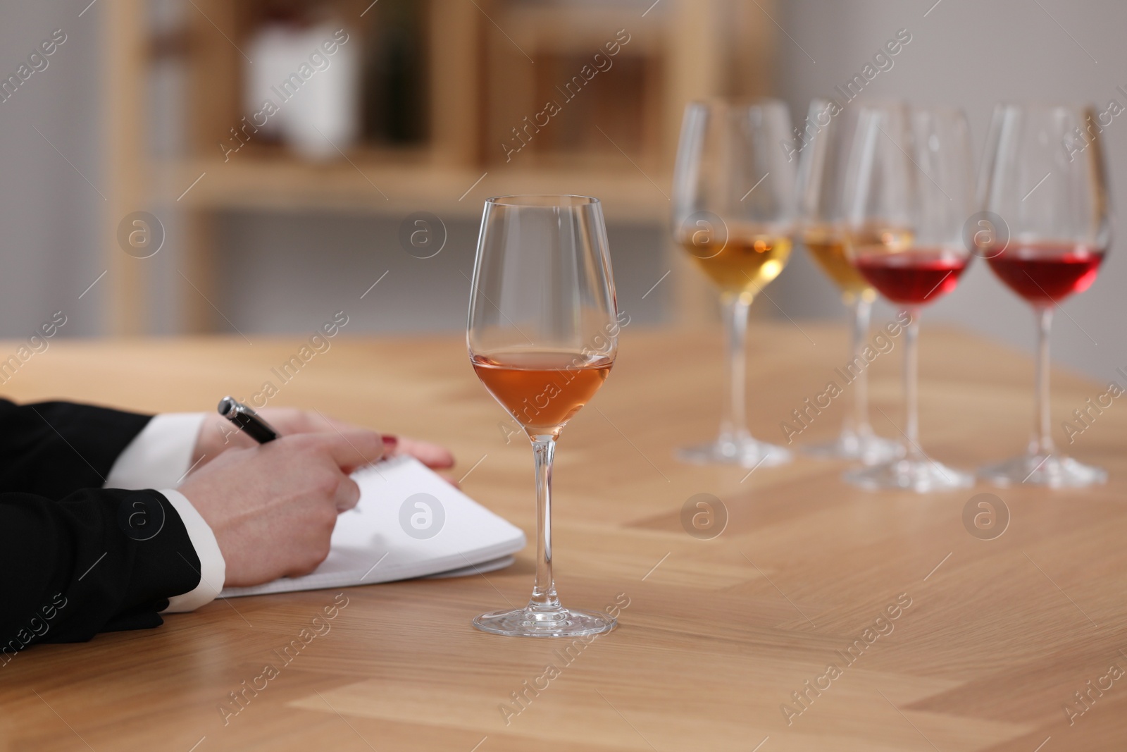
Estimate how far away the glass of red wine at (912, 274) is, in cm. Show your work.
Edge pixels: (912, 107), (905, 489)
Actual size ≈ 25.4 cm
Apparent size = √((912 − 905)² + (489 − 107)²) = 382 px
Focal length ≈ 3280 px
Distance from the camera = focal length × actual size ÷ apparent size = 3280 × 25.4 ÷ 382 = 218.1 cm
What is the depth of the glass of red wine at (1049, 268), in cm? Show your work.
Edge pixels: (1046, 106), (1044, 486)
Actual size ≈ 25.1 cm
Apparent size = √((1046 − 1044)² + (486 − 106)²) = 380 px
Distance from the camera = focal length × actual size ÷ apparent size = 3280 × 25.1 ÷ 380 = 216.7 cm
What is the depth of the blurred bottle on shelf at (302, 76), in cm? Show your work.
Edge pixels: (305, 10), (306, 158)
Actual size ≈ 22.3 cm
Apparent size = √((306 − 305)² + (158 − 10)²) = 148 px
Distance from the camera = focal length × actual size ÷ apparent size = 3280 × 22.3 ÷ 148 = 494.2 cm
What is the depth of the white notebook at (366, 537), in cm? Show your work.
Edge pixels: (225, 587), (525, 545)
Actual size ≈ 18.2 cm
Apparent size = √((525 − 225)² + (587 − 545)²) = 303 px
Distance from the camera = focal length × actual size ÷ apparent size = 3280 × 18.2 ÷ 303 = 197.0 cm
